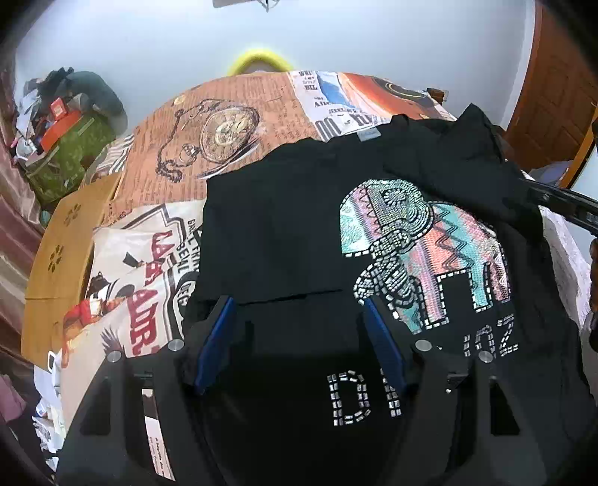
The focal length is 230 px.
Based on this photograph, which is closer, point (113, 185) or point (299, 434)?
point (299, 434)

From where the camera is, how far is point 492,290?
0.138 m

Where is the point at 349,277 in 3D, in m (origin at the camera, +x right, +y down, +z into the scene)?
(0.034, 0.025, 0.155)

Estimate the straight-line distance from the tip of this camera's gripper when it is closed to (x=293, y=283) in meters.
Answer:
0.028

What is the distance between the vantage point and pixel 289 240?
18.3 cm

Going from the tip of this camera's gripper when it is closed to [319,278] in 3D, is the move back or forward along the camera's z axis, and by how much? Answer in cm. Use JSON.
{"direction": "forward", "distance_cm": 2.6}

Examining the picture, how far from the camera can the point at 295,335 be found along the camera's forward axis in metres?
0.136

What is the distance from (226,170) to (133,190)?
179mm

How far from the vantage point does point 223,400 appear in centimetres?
11.6

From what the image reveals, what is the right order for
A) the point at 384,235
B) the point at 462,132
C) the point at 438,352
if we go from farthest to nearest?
the point at 462,132, the point at 384,235, the point at 438,352

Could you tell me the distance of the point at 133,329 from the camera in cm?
16.6

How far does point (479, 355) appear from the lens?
5.8 cm

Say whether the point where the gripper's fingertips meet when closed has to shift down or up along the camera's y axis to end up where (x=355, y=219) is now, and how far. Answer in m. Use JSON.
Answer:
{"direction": "up", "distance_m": 0.053}

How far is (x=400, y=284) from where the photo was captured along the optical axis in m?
0.144

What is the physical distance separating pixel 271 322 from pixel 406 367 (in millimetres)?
98

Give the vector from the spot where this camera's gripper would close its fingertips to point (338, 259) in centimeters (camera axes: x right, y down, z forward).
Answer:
(2.8, -2.2, 3.4)

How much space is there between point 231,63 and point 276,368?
1.333m

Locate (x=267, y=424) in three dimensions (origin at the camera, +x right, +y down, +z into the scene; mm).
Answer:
(-20, 110, 105)

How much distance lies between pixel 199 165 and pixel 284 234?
28.1 cm

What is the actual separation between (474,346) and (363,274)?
108 mm

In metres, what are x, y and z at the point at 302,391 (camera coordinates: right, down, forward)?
(0.002, 0.091, 0.118)

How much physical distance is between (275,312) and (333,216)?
0.305 ft

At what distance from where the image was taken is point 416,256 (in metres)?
0.159

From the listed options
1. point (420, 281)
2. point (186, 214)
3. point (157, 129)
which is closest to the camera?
point (420, 281)

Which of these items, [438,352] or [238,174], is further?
[238,174]

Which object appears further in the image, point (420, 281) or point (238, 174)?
point (238, 174)

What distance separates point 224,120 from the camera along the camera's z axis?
38.9 cm
